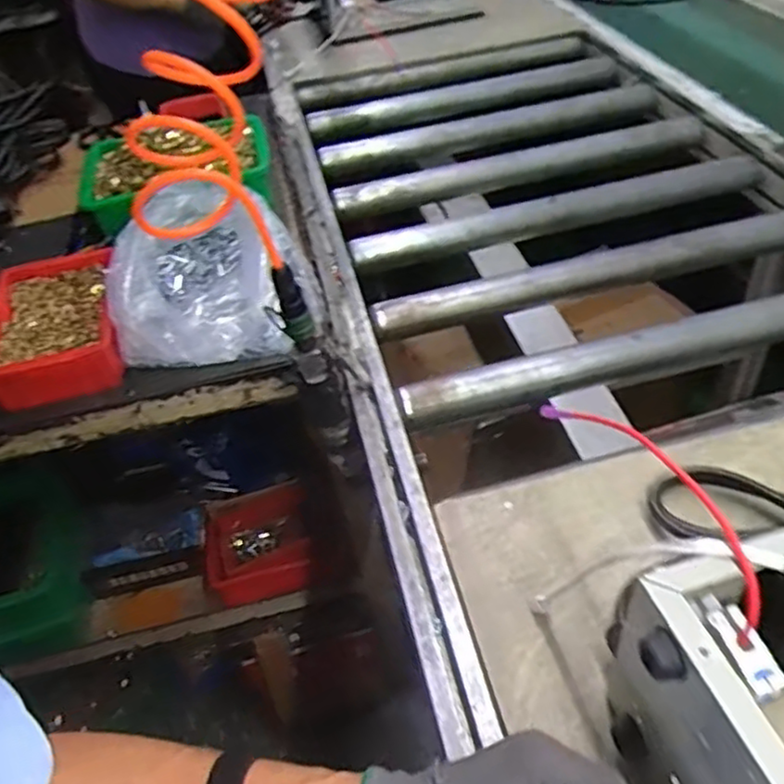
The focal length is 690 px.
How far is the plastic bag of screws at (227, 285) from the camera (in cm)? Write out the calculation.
Endpoints: (106, 283), (317, 283)
Physical span ≈ 23.1 cm
Span in pixels = 317 - 106 = 211 px
Depth = focal length · physical span / span in pixels = 690 · 23.1 / 211 = 75.5 cm
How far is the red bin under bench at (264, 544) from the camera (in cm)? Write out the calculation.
Endpoints: (257, 491), (257, 602)
Physical span ≈ 15.7 cm
Span in pixels = 602 - 491 = 111 px
Depth = focal length · physical span / span in pixels = 690 · 15.7 / 111 = 97.6 cm
